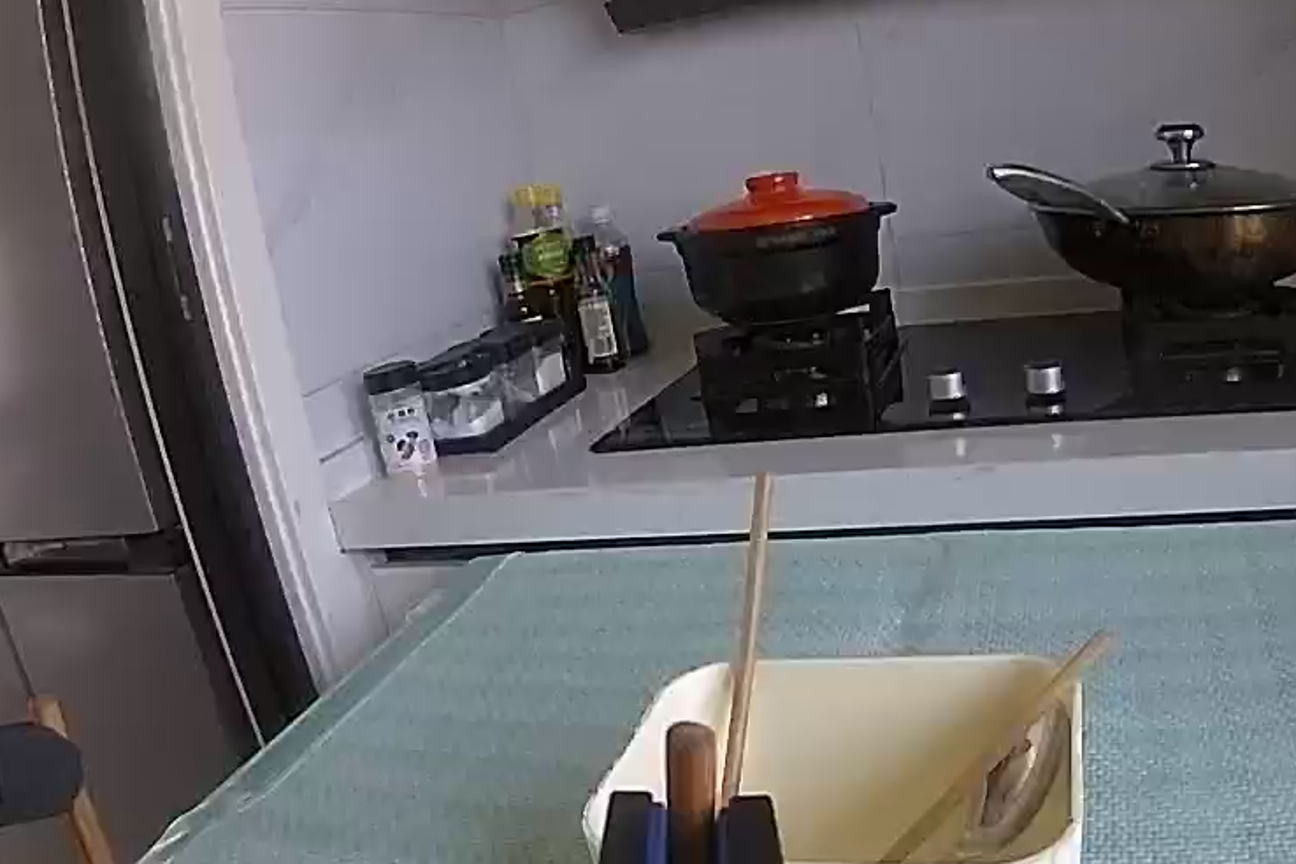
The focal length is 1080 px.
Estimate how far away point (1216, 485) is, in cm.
74.3
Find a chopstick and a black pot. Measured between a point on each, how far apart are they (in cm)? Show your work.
Chopstick: pixel (998, 734), depth ≈ 39.5 cm
Black pot: pixel (784, 267), depth ≈ 105.1 cm
Gap across the image ≈ 34.4 cm
Depth gap = 105.1 − 39.5 = 65.6 cm
Distance = √(gap across the image² + depth gap²) = √(34.4² + 65.6²) = 74.1 cm
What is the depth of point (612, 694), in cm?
70.0
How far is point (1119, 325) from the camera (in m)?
1.136
